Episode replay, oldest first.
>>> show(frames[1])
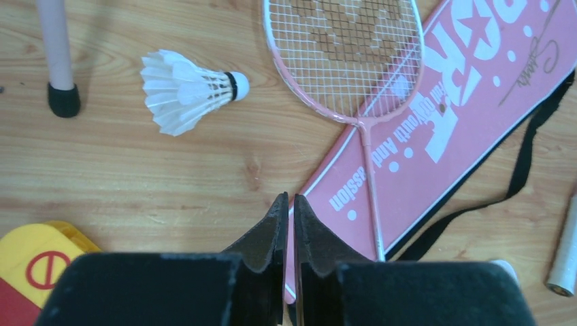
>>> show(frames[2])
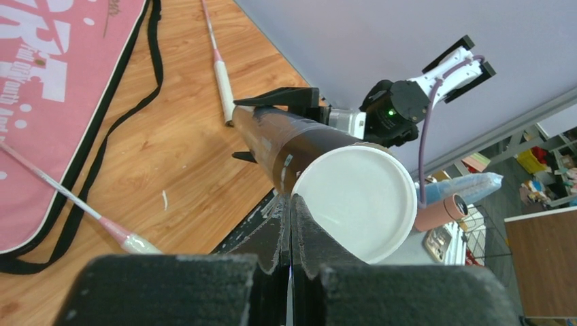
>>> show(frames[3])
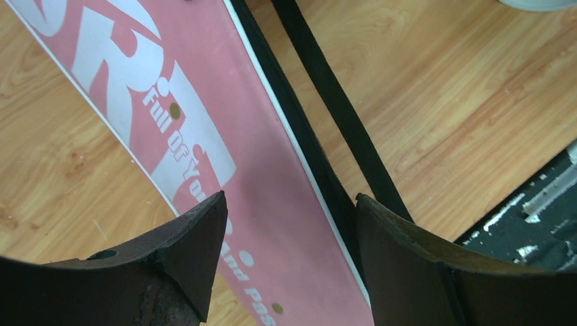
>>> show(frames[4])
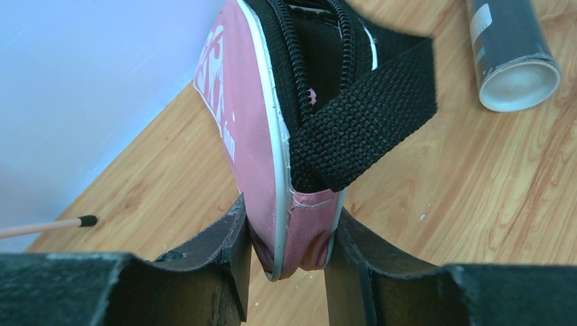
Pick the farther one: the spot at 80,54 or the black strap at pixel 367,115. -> The spot at 80,54
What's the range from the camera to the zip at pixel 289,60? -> Roughly 8.4 cm
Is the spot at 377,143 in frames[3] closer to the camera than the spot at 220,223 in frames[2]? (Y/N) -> Y
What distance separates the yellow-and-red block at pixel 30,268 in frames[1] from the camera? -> Roughly 18.2 cm
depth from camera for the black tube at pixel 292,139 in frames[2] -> Roughly 18.4 cm
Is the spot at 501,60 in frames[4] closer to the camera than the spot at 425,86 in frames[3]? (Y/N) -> N
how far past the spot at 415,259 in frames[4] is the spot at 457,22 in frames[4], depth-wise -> Roughly 36.0 cm
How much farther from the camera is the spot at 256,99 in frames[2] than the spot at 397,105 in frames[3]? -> 12.8 cm
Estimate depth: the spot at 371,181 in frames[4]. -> Roughly 34.0 cm
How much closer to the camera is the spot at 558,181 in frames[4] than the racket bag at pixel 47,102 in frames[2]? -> 14.8 cm
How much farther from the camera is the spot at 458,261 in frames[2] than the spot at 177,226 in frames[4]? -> 46.2 cm
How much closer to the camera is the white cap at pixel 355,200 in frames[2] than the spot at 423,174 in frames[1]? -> 19.1 cm
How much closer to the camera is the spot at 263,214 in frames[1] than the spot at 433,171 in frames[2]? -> 59.7 cm
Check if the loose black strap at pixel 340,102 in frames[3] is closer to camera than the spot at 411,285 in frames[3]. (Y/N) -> N
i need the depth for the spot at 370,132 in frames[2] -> Roughly 37.6 cm
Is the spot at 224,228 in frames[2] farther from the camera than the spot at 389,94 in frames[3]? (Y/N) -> Y
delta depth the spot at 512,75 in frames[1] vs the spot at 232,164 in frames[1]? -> Roughly 16.4 cm
